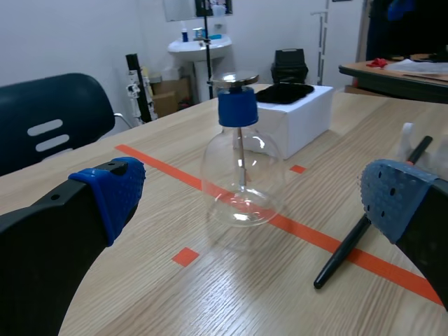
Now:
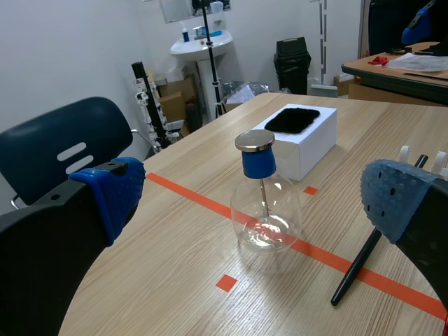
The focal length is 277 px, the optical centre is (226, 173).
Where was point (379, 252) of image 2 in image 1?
[375, 233]
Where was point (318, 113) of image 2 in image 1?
[312, 88]
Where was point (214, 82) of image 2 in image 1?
[209, 81]
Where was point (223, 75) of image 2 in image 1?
hidden
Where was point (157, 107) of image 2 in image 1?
[149, 103]
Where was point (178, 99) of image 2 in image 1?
[172, 97]
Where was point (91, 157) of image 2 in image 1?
[67, 136]
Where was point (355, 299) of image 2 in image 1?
[344, 282]
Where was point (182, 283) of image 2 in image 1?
[131, 255]
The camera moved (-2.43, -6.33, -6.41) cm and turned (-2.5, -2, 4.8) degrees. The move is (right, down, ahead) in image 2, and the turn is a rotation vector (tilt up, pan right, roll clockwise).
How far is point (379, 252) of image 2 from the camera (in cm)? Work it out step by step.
Match in image 1: (375, 233)
Lens distortion: small
Corrected for the turn = (375, 233) rotated by (2.5, 2, -4.8) degrees = (391, 208)
Parallax in y = 208 − 252 = -44 px
Pixels from centre = 208 − 173 = 35 px
Depth = (focal length × move down − pixels from centre × move ahead) ÷ parallax = (277 × (-6.33) − 35 × (-6.41)) ÷ (-44) = (-1753.41 − (-224.35)) ÷ (-44) = -1529.06 ÷ (-44) = 34.8 cm
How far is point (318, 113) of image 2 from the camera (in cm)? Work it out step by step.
Match in image 1: (312, 88)
Lens distortion: small
Corrected for the turn = (312, 88) rotated by (2.5, 2, -4.8) degrees = (316, 66)
Parallax in y = 66 − 113 = -47 px
Pixels from centre = 66 − 173 = -107 px
Depth = (focal length × move down − pixels from centre × move ahead) ÷ parallax = (277 × (-6.33) − (-107) × (-6.41)) ÷ (-47) = (-1753.41 − 685.87) ÷ (-47) = -2439.28 ÷ (-47) = 51.9 cm
